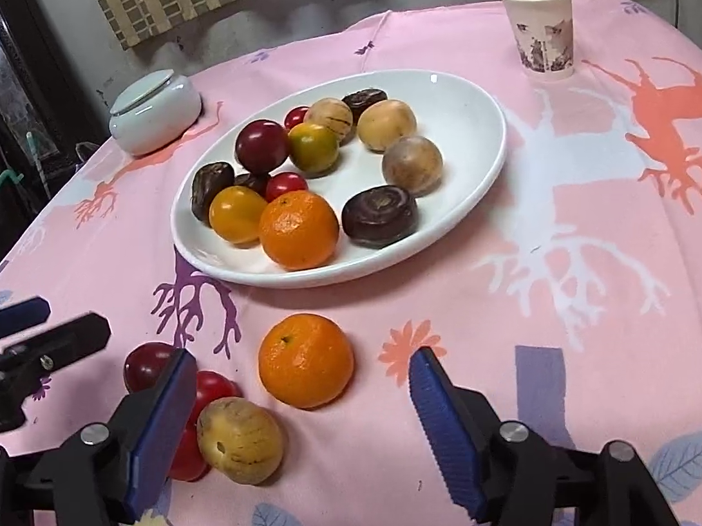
Input: Would pulling the small fruit seen at 240,436 toward the speckled fruit seen at 383,122 mean dragging it to the left in the image?
Output: no
Input: If the box drawn around the speckled fruit seen at 383,122 is expanded until it covers the small fruit seen at 240,436 too, which vertical edge of the box stays where it was, the right or left one?
Output: right
Input: If the robot collected items in top-down order as shown in the photo, which of the speckled fruit seen at 383,122 or the orange seen at 304,360 would be collected later?
Output: the orange
